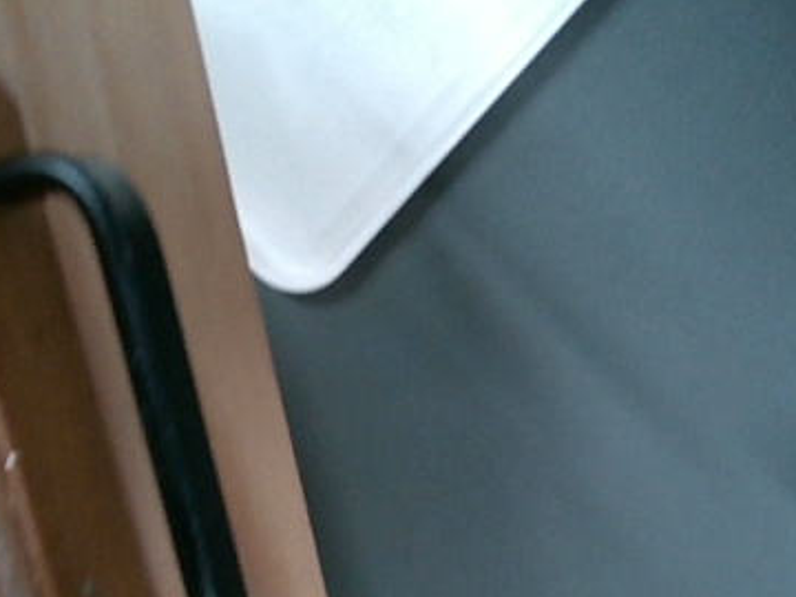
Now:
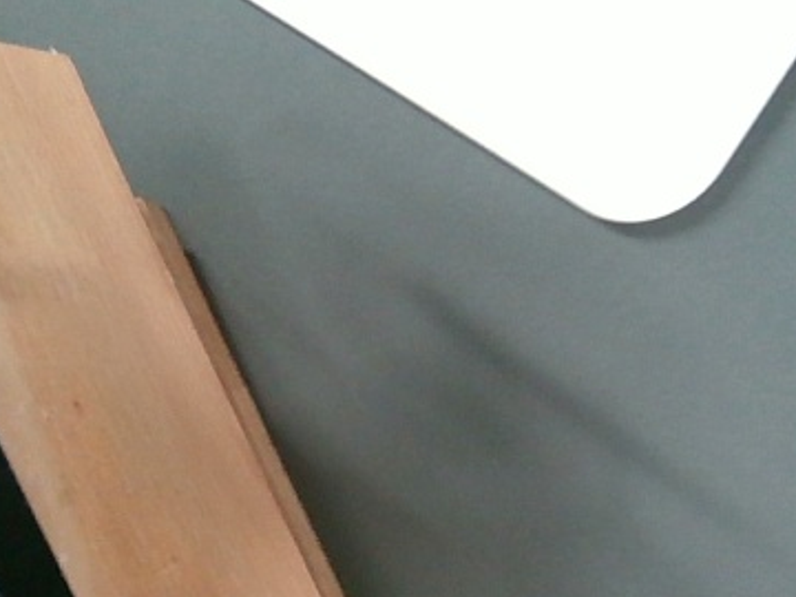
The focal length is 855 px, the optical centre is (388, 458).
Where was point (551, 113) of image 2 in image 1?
[242, 190]
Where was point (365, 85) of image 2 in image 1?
hidden
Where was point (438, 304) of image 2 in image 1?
hidden
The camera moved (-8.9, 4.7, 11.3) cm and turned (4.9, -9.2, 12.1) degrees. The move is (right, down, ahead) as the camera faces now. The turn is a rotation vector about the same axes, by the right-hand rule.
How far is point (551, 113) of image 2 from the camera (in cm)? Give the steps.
Same point in image 1: (242, 190)
Lens distortion: small
Corrected for the turn = (242, 190) rotated by (-4.9, 9.2, -12.1) degrees = (338, 293)
Parallax in x = 338 − 551 = -213 px
Pixels from centre = 338 − 388 = -50 px
Depth = (focal length × move right − pixels from centre × move ahead) / parallax = (855 × (-8.9) − (-50) × 11.3) / (-213) = (-7609.5 − (-565)) / (-213) = -7044.5 / (-213) = 33.1 cm
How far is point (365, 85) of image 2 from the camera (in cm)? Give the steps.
Same point in image 1: hidden, so can't triangulate
Depth by eye ≈ 35.8 cm
